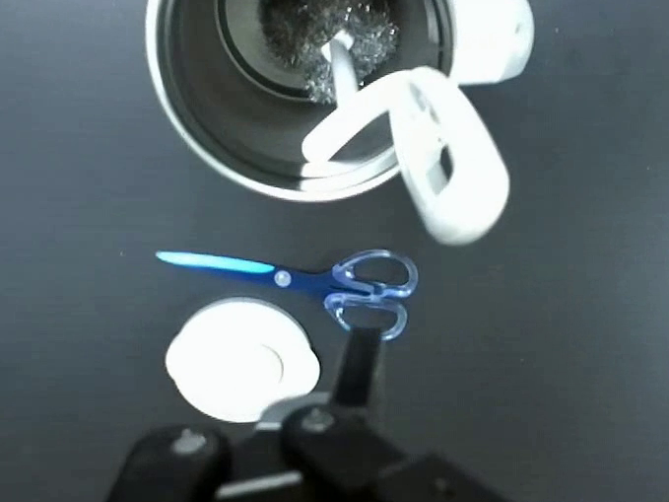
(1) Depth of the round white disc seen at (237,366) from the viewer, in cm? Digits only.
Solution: 48.1
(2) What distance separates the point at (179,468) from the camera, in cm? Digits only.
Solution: 10.4
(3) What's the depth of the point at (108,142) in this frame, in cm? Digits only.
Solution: 44.2
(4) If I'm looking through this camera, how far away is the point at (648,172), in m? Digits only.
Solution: 0.461
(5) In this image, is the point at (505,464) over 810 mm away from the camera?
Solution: no
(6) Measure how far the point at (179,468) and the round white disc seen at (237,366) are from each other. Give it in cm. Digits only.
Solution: 38.2
